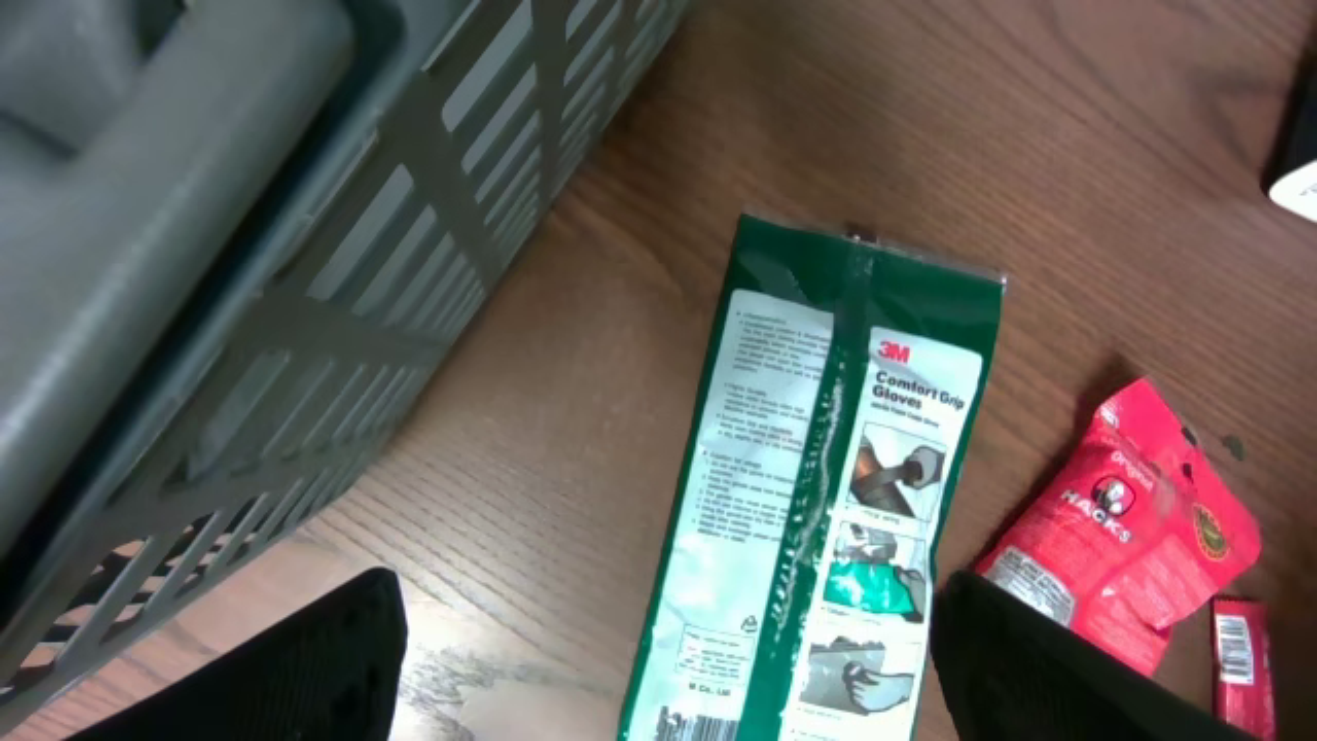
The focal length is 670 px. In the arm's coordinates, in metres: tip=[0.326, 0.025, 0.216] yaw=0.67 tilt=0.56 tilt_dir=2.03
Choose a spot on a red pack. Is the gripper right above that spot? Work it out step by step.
Red pack: at (1136, 536)
Going straight down, the gripper lands at: (596, 487)
Offset right in the image ≈ 0.248 m
Offset up in the image ≈ -0.019 m
Image right, in the arm's axes = (cos(yaw), sin(yaw)) = (cos(0.67), sin(0.67)) = (0.784, 0.621)
Image up, in the arm's axes = (-sin(yaw), cos(yaw)) = (-0.621, 0.784)
Move = offset right × image right + offset up × image up = 0.248 × (0.784, 0.621) + (-0.019) × (-0.621, 0.784) = (0.206, 0.139) m
Target = tip + move = (0.326, 0.025) + (0.206, 0.139) = (0.532, 0.164) m
Length of the move = √(0.206² + 0.139²) = 0.249 m
Lined up (within 0.02 m)? 0.249 ≥ 0.02, so no
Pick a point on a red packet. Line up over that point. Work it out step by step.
Red packet: at (1241, 647)
Going straight down, the gripper lands at: (596, 487)
Offset right in the image ≈ 0.333 m
Offset up in the image ≈ -0.080 m
Image right, in the arm's axes = (cos(yaw), sin(yaw)) = (cos(0.67), sin(0.67)) = (0.784, 0.621)
Image up, in the arm's axes = (-sin(yaw), cos(yaw)) = (-0.621, 0.784)
Move = offset right × image right + offset up × image up = 0.333 × (0.784, 0.621) + (-0.080) × (-0.621, 0.784) = (0.311, 0.144) m
Target = tip + move = (0.326, 0.025) + (0.311, 0.144) = (0.637, 0.169) m
Length of the move = √(0.311² + 0.144²) = 0.343 m
Lined up to begin with (within 0.02 m)? 0.343 ≥ 0.02, so no
